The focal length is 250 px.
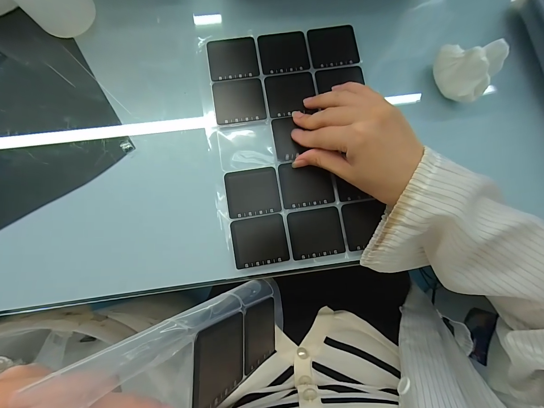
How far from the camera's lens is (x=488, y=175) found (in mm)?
370

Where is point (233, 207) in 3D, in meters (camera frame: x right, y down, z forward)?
(-0.041, 0.004, 0.262)

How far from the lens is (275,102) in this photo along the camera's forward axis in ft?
0.919

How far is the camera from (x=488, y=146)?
362 mm

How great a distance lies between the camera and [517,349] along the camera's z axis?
0.226 m

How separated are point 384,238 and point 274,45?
0.247m

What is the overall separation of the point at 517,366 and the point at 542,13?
0.376 metres

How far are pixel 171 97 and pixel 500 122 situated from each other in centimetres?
52.7

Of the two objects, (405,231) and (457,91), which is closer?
(405,231)

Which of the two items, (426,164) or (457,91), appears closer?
(426,164)

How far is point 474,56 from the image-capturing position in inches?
9.82

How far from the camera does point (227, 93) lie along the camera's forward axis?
0.280 metres

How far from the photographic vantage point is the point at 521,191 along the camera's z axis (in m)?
0.331

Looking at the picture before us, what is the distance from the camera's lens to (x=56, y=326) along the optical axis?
1.363ft

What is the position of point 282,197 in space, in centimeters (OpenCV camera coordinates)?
(1.1, -0.7, 26.6)

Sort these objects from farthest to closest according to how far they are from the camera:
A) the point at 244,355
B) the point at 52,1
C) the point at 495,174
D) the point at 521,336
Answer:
the point at 495,174
the point at 52,1
the point at 521,336
the point at 244,355

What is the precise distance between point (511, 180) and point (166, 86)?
555mm

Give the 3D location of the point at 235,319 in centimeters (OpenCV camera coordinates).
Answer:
(-2.8, 8.8, 18.9)

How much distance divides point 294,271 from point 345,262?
2.13 inches

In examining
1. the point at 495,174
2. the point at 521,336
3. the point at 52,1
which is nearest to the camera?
the point at 521,336

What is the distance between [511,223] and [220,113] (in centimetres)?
28.1

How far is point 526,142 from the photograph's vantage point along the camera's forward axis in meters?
0.316

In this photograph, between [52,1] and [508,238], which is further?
[52,1]
